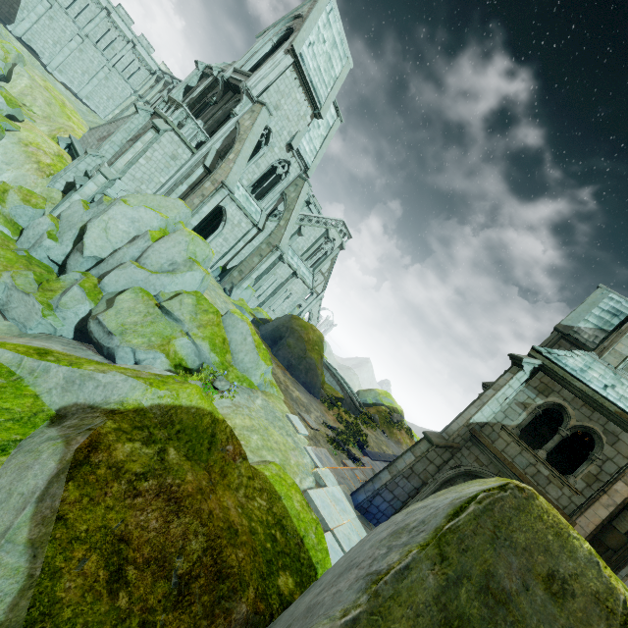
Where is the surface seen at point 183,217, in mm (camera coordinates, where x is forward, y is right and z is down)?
(18859, -7868, -5805)

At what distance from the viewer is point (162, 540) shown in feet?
8.87

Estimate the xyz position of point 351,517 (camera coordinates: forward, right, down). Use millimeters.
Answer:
(10125, 1218, 6565)

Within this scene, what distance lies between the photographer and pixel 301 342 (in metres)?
22.7

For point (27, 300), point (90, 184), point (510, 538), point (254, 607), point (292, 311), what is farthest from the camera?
point (292, 311)

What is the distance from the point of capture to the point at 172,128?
67.8 feet

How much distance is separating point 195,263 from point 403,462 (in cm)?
1266

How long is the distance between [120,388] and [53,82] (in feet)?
179

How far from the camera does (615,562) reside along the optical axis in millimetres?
8547

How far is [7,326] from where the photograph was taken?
14.0 meters

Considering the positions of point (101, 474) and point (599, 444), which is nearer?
point (101, 474)

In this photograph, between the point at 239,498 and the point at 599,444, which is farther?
the point at 599,444

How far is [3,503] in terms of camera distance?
2408 mm

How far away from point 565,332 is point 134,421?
23899 millimetres

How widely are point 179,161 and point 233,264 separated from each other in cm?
1052

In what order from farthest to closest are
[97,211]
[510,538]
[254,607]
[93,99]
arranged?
[93,99], [97,211], [254,607], [510,538]

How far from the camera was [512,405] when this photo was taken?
11.0m

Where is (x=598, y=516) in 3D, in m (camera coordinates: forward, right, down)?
(8.98, 8.12, 5.79)

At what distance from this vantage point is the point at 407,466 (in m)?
10.9

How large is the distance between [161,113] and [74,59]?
34707 millimetres

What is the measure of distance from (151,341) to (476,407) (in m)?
12.6

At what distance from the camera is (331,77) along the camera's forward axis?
991 inches
